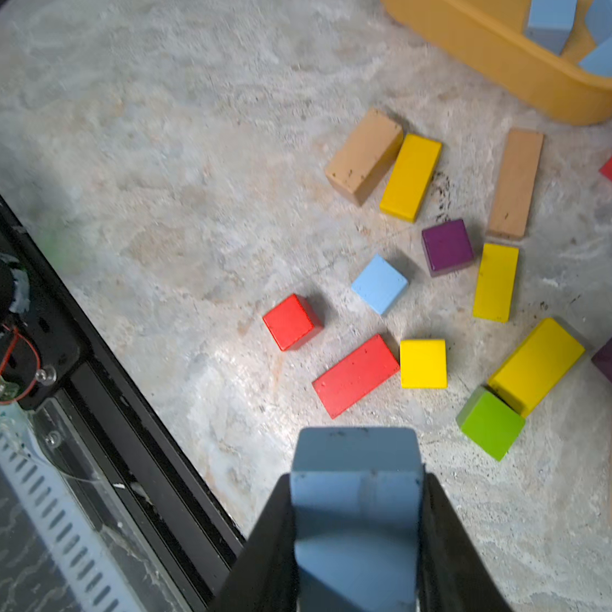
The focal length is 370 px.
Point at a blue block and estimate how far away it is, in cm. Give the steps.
Position in the image: (553, 7)
Endpoints: (529, 13), (573, 23)
Span in the image = sqrt((573 - 529)^2 + (23 - 13)^2) = 45 px
Physical span ≈ 3.1 cm
Distance from the camera = focal length * physical span / span in the image = 370 * 3.1 / 45 = 25.5 cm
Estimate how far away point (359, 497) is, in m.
0.079
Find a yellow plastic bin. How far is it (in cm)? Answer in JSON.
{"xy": [476, 35], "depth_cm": 25.4}
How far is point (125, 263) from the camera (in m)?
0.333
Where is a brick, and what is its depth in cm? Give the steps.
Position in the image: (366, 368)
Endpoints: (321, 401), (389, 351)
Span in the image = sqrt((389 - 321)^2 + (401 - 351)^2) = 84 px
Physical span ≈ 6.1 cm
Distance from the camera = focal length * physical span / span in the image = 370 * 6.1 / 84 = 26.9 cm
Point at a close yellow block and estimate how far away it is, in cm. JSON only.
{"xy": [549, 352], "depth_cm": 25.5}
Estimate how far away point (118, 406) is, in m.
0.316
